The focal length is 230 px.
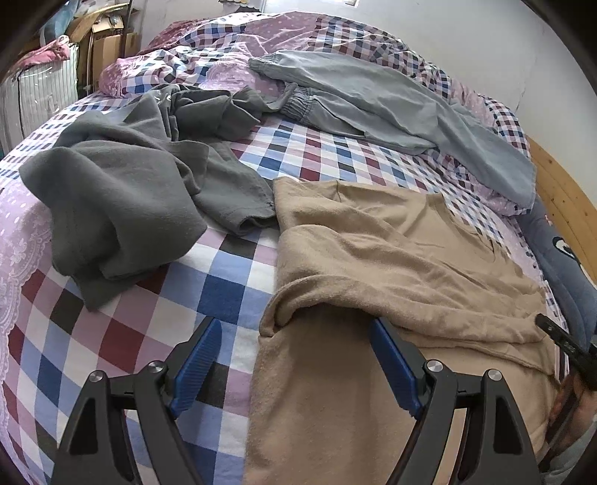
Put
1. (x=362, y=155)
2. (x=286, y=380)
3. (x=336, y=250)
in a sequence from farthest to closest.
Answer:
(x=362, y=155)
(x=336, y=250)
(x=286, y=380)

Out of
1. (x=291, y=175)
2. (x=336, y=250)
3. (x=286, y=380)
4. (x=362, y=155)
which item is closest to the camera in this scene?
(x=286, y=380)

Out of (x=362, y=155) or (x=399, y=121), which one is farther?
(x=399, y=121)

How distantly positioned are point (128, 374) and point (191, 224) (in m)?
0.088

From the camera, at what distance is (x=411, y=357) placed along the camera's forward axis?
0.078 meters

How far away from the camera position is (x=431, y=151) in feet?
1.606

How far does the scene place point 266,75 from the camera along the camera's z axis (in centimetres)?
38.4

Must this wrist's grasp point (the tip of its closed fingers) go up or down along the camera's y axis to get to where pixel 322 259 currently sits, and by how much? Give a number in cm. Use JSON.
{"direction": "up", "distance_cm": 3.5}

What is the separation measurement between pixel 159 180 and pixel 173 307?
7.2cm

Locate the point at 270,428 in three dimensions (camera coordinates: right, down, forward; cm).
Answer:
(-1.1, 8.1, 8.7)

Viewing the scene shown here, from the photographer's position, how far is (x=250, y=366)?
11.1 cm

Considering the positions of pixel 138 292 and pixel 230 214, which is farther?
pixel 230 214

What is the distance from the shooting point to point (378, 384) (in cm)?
11.3

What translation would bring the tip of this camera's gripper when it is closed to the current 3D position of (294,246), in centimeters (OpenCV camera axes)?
(0.0, -4.2, 1.2)

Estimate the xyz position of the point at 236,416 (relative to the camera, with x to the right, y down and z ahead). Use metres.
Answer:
(-0.029, 0.079, 0.093)

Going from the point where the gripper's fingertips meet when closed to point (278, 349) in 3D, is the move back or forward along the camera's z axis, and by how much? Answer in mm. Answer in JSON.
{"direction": "back", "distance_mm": 22}

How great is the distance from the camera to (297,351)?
11.1 centimetres

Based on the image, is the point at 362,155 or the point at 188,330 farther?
the point at 362,155

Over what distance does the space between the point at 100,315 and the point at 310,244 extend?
5.50 inches

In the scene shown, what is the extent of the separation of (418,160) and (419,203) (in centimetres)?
26.5

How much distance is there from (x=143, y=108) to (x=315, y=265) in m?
0.270

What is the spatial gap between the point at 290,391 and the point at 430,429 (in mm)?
74

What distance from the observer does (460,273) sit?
0.701 feet

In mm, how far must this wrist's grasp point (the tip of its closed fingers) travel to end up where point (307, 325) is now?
13

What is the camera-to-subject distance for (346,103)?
0.412m

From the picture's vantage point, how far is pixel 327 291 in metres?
0.112

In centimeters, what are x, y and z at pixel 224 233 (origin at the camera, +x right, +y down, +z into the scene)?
(-5.2, -1.9, 16.8)
